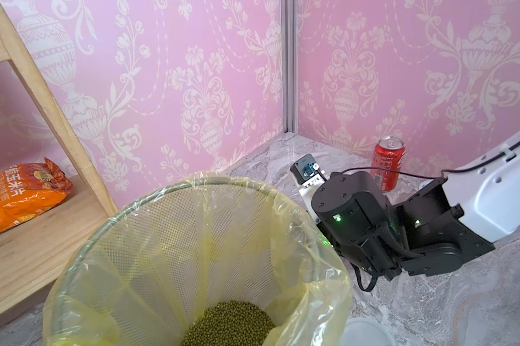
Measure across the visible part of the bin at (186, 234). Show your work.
Real span ≈ 23.8 cm
Edges: (43, 312), (348, 312)
Apparent span = 348 - 43 = 305 px
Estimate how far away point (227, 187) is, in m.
0.32
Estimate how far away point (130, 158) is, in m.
0.62
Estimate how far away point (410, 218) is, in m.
0.31
